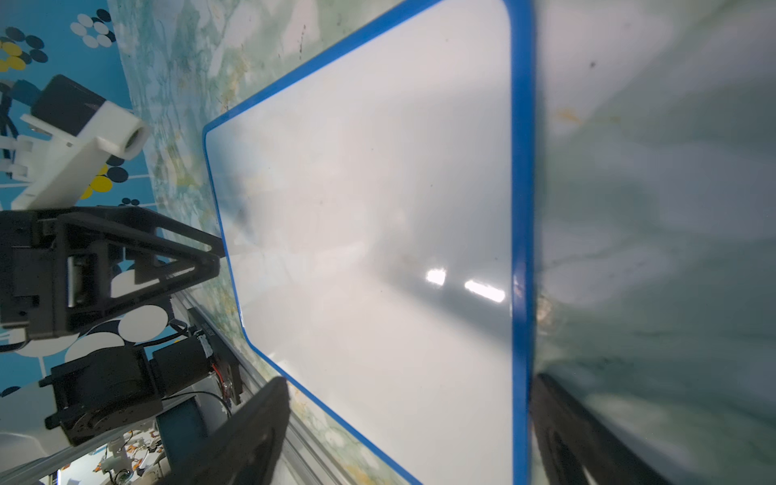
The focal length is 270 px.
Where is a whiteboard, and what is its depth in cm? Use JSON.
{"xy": [370, 164], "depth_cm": 12.4}
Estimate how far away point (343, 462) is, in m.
0.20
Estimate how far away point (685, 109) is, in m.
0.06
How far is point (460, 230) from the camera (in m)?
0.10
